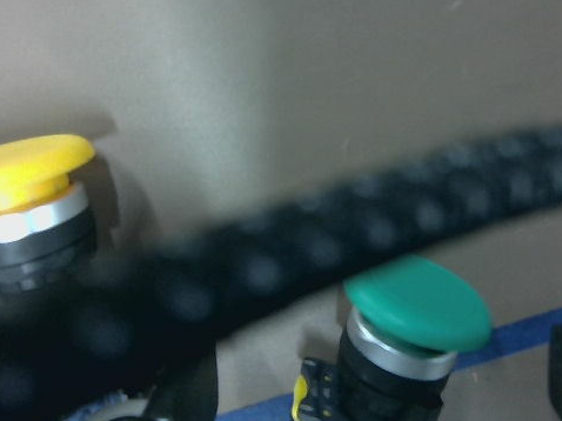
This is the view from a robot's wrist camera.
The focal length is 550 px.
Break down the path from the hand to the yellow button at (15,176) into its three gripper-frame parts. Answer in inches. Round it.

That's 3 in to the left, 2 in up and 1 in back.

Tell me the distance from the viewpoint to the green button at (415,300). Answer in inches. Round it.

It's roughly 5 in from the lens.

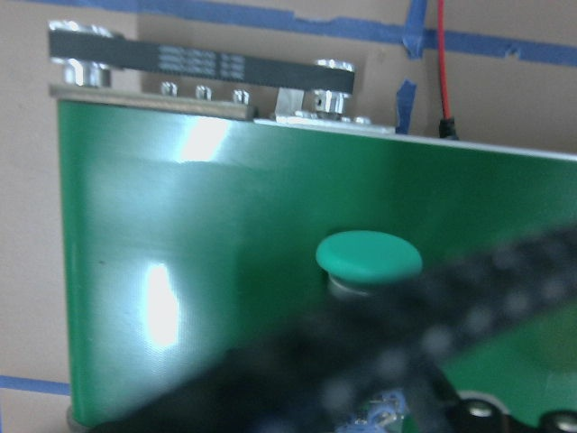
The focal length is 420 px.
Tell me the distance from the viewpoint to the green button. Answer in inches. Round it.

It's roughly 6 in from the lens.

